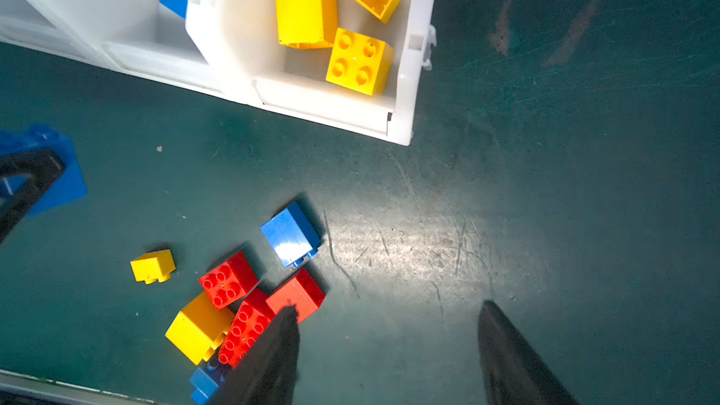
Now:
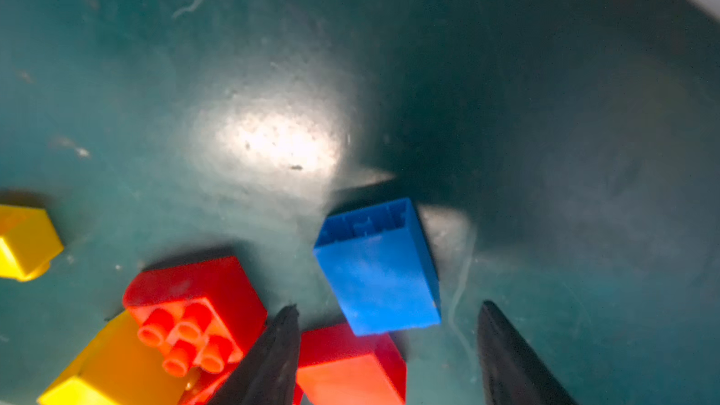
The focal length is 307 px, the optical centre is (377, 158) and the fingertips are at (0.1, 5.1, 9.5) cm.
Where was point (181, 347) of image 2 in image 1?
[220, 290]
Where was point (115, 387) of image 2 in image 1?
[195, 317]
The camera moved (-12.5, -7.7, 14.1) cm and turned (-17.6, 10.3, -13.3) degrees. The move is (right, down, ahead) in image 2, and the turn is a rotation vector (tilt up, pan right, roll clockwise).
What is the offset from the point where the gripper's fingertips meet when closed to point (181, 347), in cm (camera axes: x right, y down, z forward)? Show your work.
Same point in image 1: (220, 290)
Lens distortion: small
Without the rotation = (220, 290) rotated by (17.6, -10.3, 13.3) degrees = (139, 151)
Shift in y = 151 - 347 = -196 px
Pixels from centre = 151 - 158 = -7 px
Depth = (focal length · move down - pixels from centre · move ahead) / shift = (307 · (-7.7) - (-7) · 14.1) / (-196) = (-2363.9 - (-98.7)) / (-196) = -2265.2 / (-196) = 11.6 cm
Right of the camera ≈ -7.5 cm
Down from the camera ≈ 6.7 cm
Offset = (right, down, depth) - fingertips = (-7.5, 6.7, 11.6) - (0.1, 5.1, 9.5) = (-7.6, 1.6, 2.1) cm
Between the fingers? no
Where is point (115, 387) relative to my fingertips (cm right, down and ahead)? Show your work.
Same point in image 1: (195, 317)
Lens distortion: small
Without the rotation = (195, 317) rotated by (17.6, -10.3, 13.3) degrees = (108, 172)
Shift in y = 172 - 387 = -215 px
Pixels from centre = 172 - 158 = 14 px
Depth = (focal length · move down - pixels from centre · move ahead) / shift = (307 · (-7.7) - 14 · 14.1) / (-215) = (-2363.9 - 197.4) / (-215) = -2561.3 / (-215) = 11.9 cm
Right of the camera ≈ -10.2 cm
Down from the camera ≈ 8.3 cm
Offset = (right, down, depth) - fingertips = (-10.2, 8.3, 11.9) - (0.1, 5.1, 9.5) = (-10.3, 3.2, 2.4) cm
Between the fingers? no
